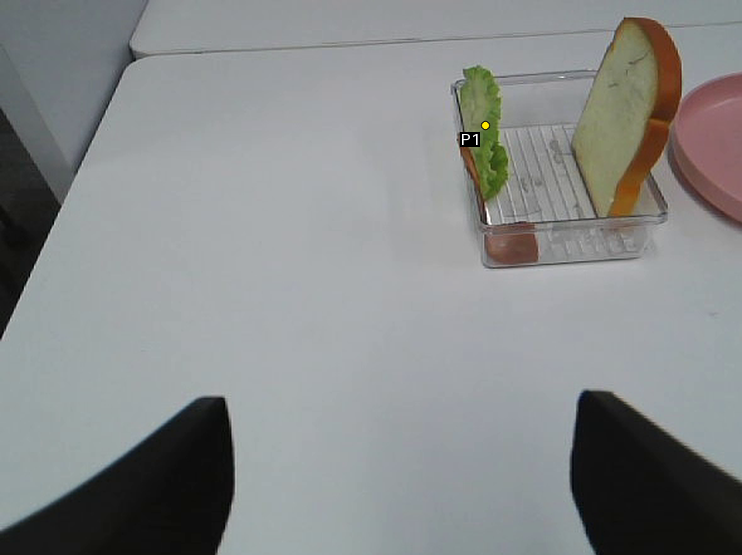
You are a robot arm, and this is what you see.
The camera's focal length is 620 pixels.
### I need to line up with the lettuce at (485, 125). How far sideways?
Right 2.8 inches.

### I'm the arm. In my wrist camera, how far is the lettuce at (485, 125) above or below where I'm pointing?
Up 0.3 inches.

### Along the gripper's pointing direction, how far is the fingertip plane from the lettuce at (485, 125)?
15.3 inches.

